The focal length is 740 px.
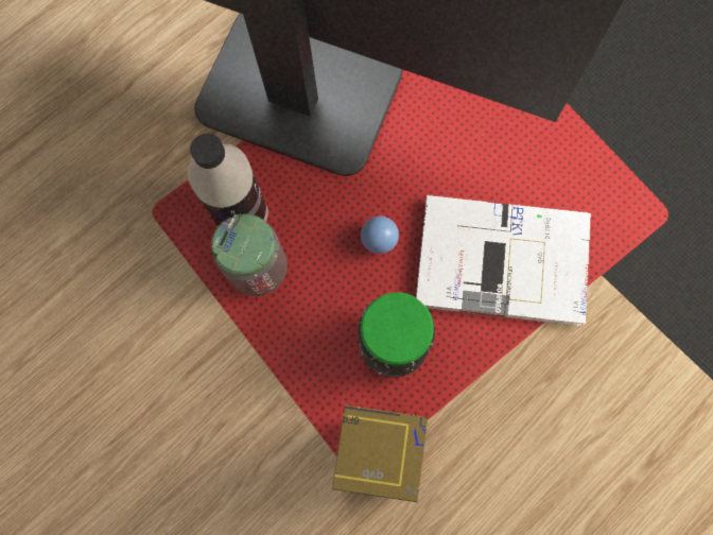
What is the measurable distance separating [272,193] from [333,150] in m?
0.089

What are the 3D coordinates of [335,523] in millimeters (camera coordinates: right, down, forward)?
(-22, 270, 777)

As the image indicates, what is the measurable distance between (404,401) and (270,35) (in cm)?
40.9

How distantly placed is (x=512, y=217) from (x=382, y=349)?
240 mm

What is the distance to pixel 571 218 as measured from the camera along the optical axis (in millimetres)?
837

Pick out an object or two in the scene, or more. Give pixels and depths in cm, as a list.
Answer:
- box [380,453]: 58.9 cm
- monitor [398,33]: 68.9 cm
- bottle [224,179]: 71.0 cm
- book [504,260]: 82.7 cm

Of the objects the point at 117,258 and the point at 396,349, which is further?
the point at 117,258

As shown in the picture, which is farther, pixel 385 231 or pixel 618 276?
pixel 618 276

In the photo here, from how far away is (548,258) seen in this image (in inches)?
32.53

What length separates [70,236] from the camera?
2.824 ft

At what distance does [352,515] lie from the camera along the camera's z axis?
778 millimetres

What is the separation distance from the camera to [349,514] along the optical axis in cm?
77.9

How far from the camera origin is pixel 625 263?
1.541 metres

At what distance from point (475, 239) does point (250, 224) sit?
256 millimetres

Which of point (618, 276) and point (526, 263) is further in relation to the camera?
point (618, 276)

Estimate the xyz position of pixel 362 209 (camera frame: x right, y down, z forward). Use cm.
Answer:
(0.7, -6.8, 86.2)

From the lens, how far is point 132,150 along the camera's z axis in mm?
886

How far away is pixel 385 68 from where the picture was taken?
895 millimetres
